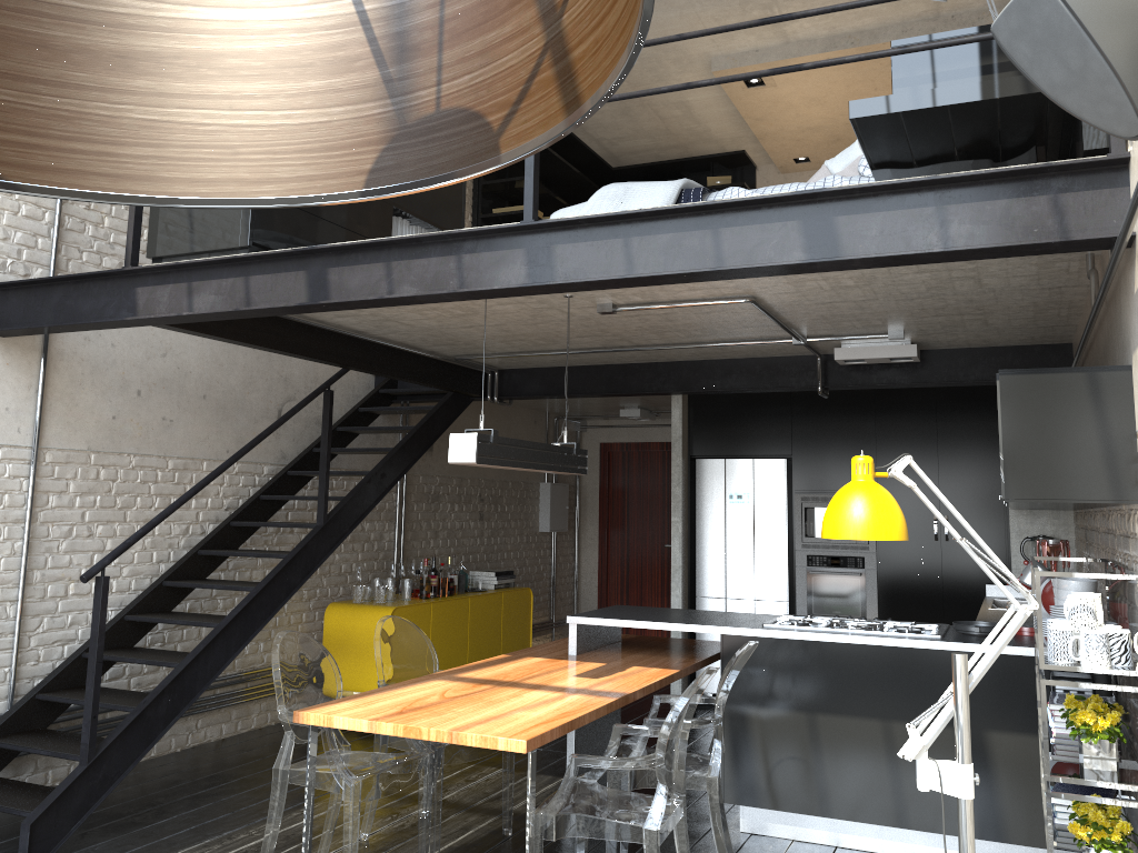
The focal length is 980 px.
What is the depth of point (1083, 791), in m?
3.584
